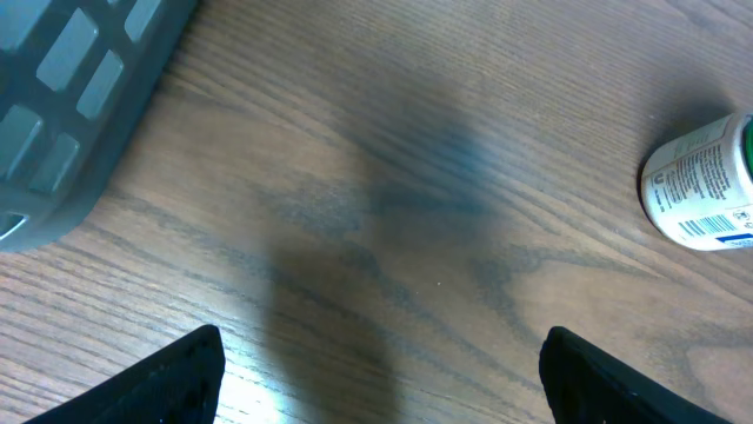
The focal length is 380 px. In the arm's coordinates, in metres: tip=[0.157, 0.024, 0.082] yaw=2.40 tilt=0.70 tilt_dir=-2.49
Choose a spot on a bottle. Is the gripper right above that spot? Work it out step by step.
Bottle: at (704, 183)
Spot straight below the gripper: (347, 326)
Error right in the image ≈ 0.169 m
Error up in the image ≈ 0.070 m
Image right, in the arm's axes = (cos(yaw), sin(yaw)) = (cos(2.40), sin(2.40)) = (-0.737, 0.675)
Image up, in the arm's axes = (-sin(yaw), cos(yaw)) = (-0.675, -0.737)
Move = error right × image right + error up × image up = 0.169 × (-0.737, 0.675) + 0.070 × (-0.675, -0.737) = (-0.172, 0.062) m
Goal = tip + move = (0.157, 0.024) + (-0.172, 0.062) = (-0.015, 0.086) m
Length of the move = √((-0.172)² + 0.062²) = 0.183 m
Lined up (within 0.02 m)? 0.183 ≥ 0.02, so no
